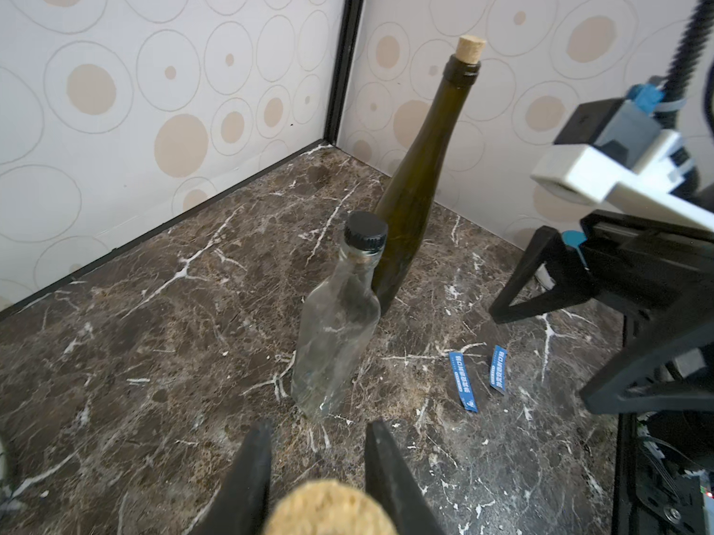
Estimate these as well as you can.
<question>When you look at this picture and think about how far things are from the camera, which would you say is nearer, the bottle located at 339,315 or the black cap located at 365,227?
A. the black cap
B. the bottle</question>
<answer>A.</answer>
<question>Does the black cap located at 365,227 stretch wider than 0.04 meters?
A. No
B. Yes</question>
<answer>A.</answer>
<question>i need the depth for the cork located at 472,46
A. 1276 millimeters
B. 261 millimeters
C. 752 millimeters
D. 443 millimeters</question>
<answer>B.</answer>
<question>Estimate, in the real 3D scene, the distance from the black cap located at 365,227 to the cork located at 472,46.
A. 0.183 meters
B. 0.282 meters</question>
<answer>A.</answer>
